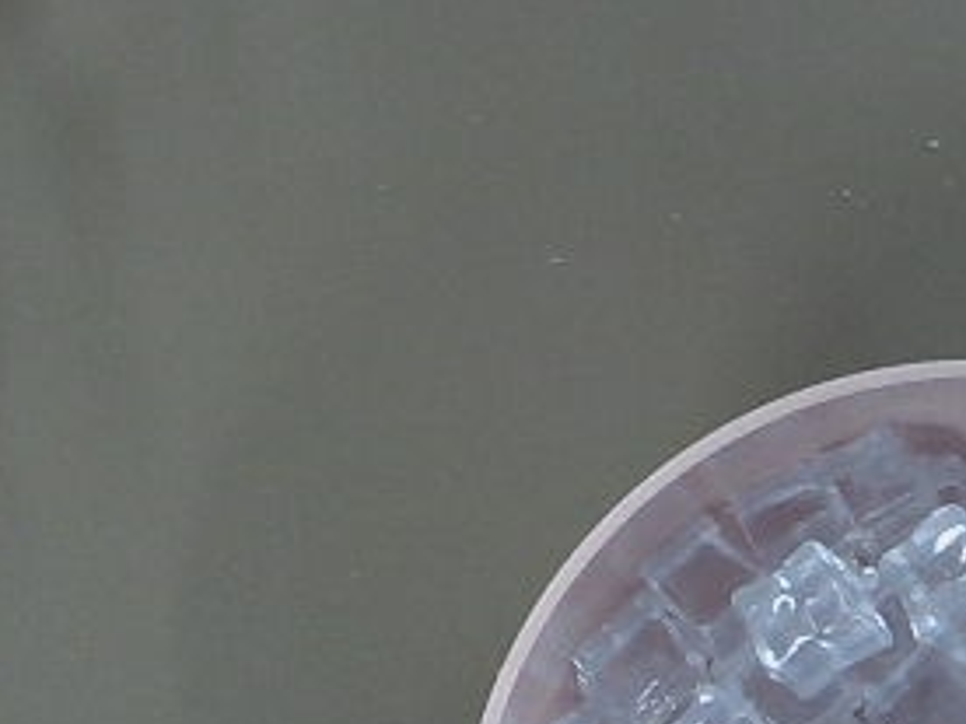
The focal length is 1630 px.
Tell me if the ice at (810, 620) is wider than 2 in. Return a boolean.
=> False
